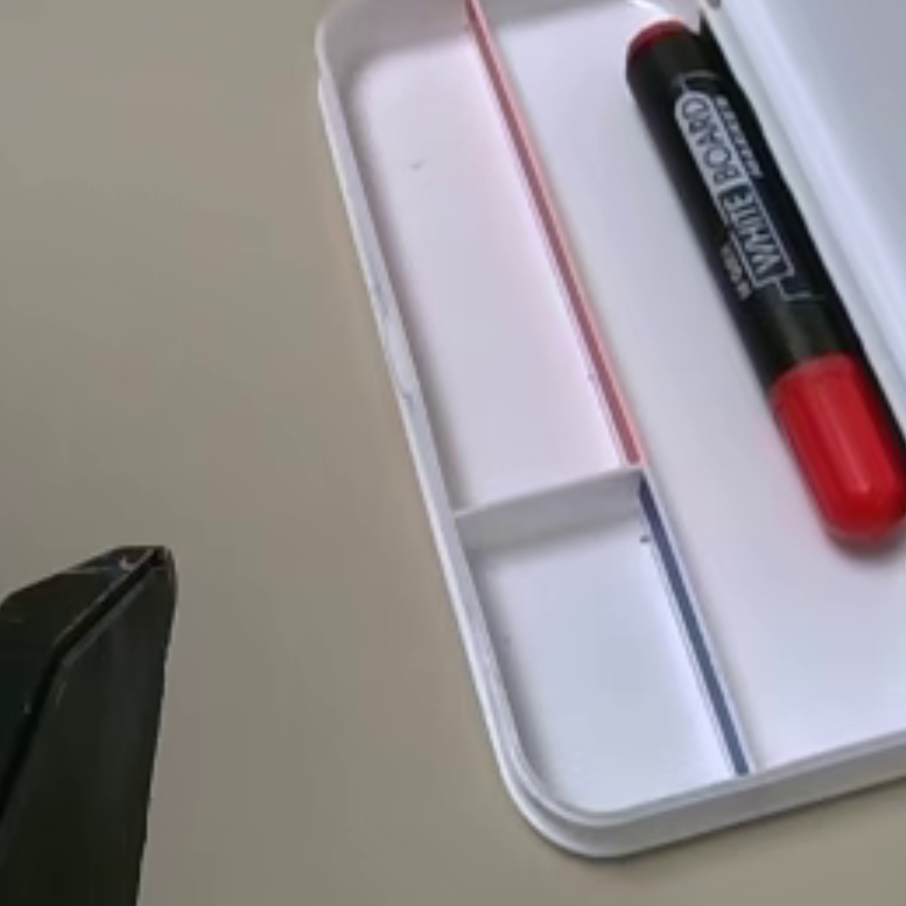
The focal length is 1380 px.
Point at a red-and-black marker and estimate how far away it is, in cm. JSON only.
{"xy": [823, 397], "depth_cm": 25.1}
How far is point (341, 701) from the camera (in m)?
0.248
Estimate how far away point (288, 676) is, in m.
0.250
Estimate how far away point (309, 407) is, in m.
0.276
